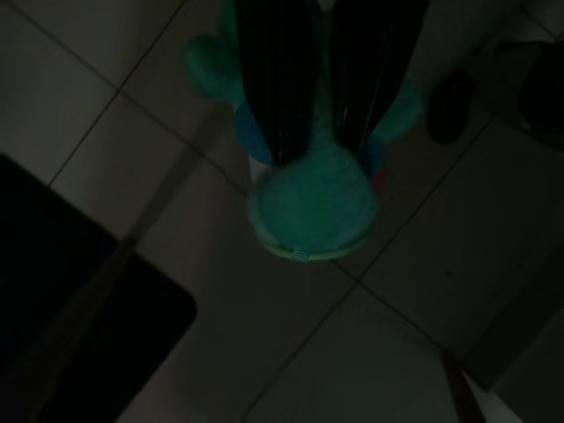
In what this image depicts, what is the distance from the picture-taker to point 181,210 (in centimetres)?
69.6

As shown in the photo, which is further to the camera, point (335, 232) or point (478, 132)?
point (478, 132)

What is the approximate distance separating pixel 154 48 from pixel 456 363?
870 mm

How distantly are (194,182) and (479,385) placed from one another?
64.9 centimetres

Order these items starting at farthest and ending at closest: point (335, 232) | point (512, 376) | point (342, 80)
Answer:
point (512, 376) > point (335, 232) > point (342, 80)

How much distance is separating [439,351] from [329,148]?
71.2cm

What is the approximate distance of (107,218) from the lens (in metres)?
0.693

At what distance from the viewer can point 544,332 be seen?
24.09 inches

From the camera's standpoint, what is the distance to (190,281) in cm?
68.6

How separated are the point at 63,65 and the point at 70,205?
0.928ft

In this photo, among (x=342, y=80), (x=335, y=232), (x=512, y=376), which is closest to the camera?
(x=342, y=80)

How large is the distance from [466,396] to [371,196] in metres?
0.692

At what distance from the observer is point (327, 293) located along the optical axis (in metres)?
0.690

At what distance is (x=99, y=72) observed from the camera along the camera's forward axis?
0.726 m

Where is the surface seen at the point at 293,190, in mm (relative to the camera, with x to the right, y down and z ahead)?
(3, -4, 96)

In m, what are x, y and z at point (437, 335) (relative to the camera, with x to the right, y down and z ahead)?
(0.291, 0.239, 0.666)

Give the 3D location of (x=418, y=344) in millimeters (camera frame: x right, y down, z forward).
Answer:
(257, 258, 672)

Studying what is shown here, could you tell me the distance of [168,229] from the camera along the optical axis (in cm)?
69.2

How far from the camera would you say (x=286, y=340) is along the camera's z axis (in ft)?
2.252

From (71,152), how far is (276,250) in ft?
2.438

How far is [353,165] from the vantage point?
93 millimetres

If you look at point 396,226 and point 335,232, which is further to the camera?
point 396,226

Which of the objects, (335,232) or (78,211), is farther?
(78,211)
